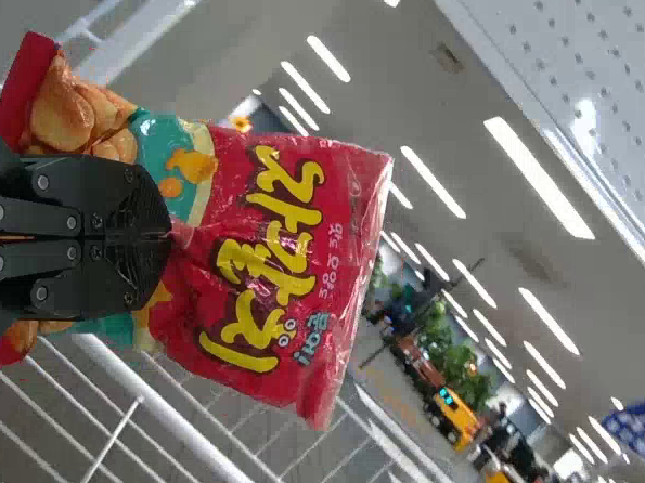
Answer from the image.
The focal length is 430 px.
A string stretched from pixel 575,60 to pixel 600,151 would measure 7cm.
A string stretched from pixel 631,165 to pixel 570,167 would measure 5cm.
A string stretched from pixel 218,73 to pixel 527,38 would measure 124cm.
